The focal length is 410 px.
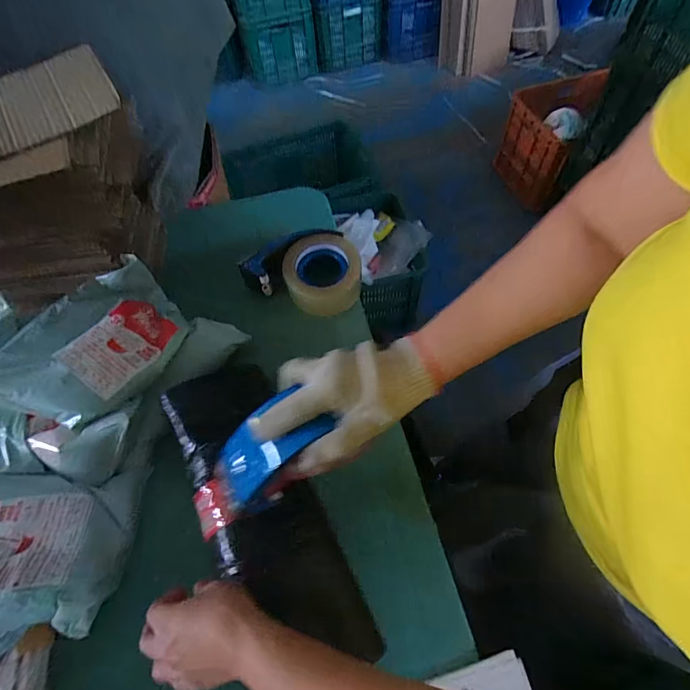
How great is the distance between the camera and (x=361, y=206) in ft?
4.17

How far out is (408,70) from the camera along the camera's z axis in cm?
233.8

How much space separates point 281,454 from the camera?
33.5cm

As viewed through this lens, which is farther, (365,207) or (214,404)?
(365,207)

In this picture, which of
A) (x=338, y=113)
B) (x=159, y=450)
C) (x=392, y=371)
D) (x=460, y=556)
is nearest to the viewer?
(x=392, y=371)

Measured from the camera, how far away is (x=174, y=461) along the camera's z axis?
51.9 cm

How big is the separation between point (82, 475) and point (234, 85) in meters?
1.98

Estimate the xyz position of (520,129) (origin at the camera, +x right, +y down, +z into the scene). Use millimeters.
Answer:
(618, -759, 1435)

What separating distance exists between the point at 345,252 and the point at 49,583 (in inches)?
19.51

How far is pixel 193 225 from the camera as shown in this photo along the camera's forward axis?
2.175 feet

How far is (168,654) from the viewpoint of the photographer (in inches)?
12.06

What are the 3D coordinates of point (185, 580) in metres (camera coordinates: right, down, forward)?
(-0.192, 0.283, 0.491)

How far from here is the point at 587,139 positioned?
130.2 centimetres

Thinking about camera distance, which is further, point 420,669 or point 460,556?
point 460,556

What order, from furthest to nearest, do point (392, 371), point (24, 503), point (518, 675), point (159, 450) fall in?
point (159, 450)
point (24, 503)
point (518, 675)
point (392, 371)

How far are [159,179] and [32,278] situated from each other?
22.0 cm

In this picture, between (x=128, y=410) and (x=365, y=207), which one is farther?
(x=365, y=207)

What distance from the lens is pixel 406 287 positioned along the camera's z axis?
3.725ft

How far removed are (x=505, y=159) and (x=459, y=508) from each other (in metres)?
1.19

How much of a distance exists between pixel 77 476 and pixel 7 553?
0.09 m

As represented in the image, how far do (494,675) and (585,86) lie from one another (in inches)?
62.80

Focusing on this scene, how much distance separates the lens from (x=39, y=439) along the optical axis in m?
0.46
